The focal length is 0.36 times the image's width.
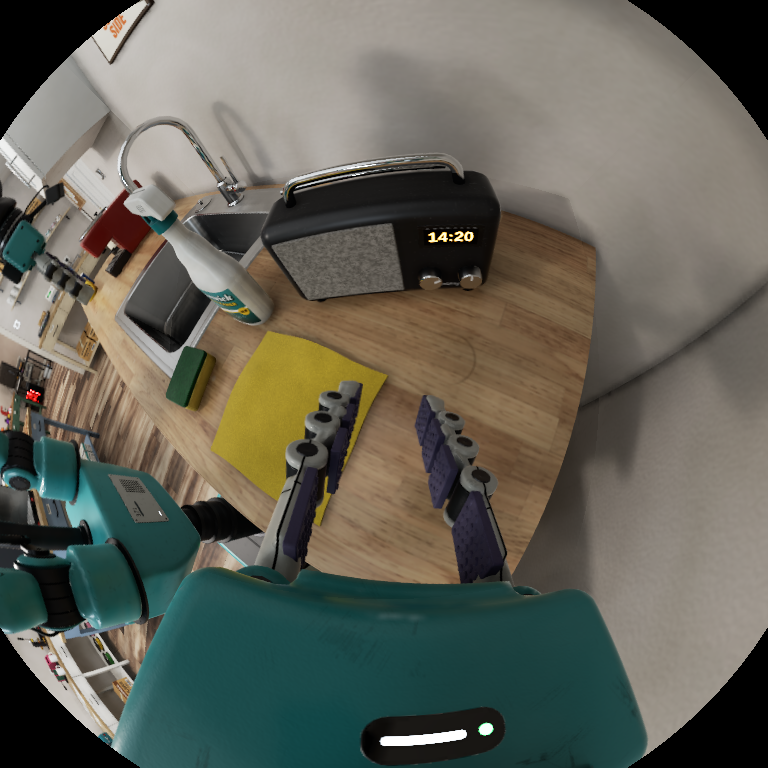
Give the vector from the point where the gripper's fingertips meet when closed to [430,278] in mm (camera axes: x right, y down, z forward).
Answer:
(49, -137, 138)

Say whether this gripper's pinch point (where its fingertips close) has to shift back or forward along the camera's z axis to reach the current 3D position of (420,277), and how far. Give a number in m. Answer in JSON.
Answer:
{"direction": "forward", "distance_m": 0.144}

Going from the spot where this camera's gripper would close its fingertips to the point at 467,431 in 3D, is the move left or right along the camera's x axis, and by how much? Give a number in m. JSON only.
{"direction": "right", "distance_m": 0.090}

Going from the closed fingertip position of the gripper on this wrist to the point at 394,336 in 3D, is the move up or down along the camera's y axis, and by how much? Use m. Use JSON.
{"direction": "up", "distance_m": 0.080}

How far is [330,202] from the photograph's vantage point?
0.232 m

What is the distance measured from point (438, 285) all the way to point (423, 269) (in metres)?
0.026

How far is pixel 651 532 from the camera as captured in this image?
0.283 meters

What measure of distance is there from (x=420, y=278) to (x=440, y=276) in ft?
0.075

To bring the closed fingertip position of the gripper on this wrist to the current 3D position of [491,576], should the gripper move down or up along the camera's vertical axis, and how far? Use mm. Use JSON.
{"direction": "down", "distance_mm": 34}

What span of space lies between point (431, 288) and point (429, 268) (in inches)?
1.01

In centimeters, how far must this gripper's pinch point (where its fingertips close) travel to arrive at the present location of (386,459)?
16.5

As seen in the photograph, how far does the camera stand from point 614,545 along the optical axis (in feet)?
1.218

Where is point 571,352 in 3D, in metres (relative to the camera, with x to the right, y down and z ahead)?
(0.245, -0.041, 0.298)

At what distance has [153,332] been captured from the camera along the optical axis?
54.9 centimetres

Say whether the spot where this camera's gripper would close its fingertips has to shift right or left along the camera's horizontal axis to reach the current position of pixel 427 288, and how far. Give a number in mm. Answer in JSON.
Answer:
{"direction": "right", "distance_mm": 48}

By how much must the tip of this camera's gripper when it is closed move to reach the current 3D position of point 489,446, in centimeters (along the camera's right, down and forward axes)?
(11.5, 5.0, 13.7)

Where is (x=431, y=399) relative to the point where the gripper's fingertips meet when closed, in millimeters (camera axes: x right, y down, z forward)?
(24, -11, 7)

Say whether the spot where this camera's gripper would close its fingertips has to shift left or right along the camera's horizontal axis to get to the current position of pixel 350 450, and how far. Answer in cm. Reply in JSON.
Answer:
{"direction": "left", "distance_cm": 4.1}

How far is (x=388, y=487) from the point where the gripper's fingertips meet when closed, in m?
0.171

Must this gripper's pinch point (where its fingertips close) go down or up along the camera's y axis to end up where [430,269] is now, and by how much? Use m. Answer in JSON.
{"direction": "up", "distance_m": 0.148}
